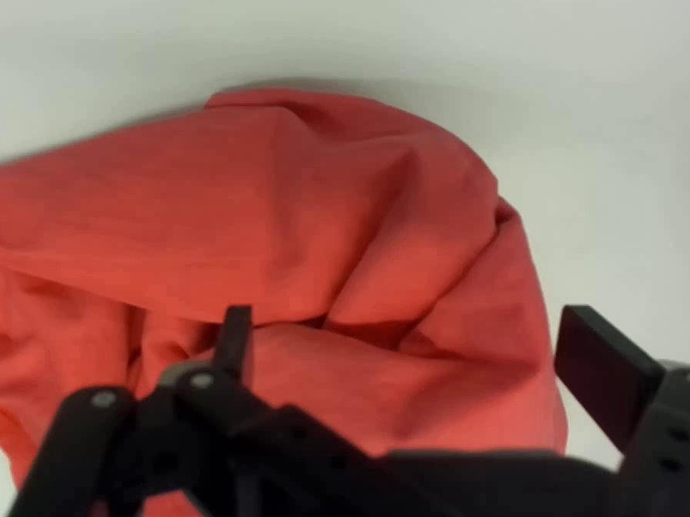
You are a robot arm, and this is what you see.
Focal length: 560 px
Operator: Give me the difference in range between the spot at <383, 78> and the spot at <622, 426>, the first being farther. Measure in centimetres. Roughly is fine.
Robot: 12cm
Operator: How far is the cloth at <166, 215> from where the picture was taken in centimetres? Roughly is fine.
Robot: 23cm
Operator: So which is further, the spot at <382, 211> or the spot at <687, 145>?
Robot: the spot at <687, 145>
Operator: Tell me how far it is between the cloth at <166, 215> and the spot at <382, 211>. Measure in centimetres. Roughly is fine.
Robot: 9cm
Operator: Please tell me the depth of the spot at <319, 123> as seen from the camera. Measure in centimetres. Roughly is fine.
Robot: 24cm
Operator: What's the z-distance of the spot at <474, 123> from the camera in centimetres? Roughly is fine.
Robot: 27cm
Operator: The spot at <285, 78> — depth in centimetres? Roughly is fine.
Robot: 25cm
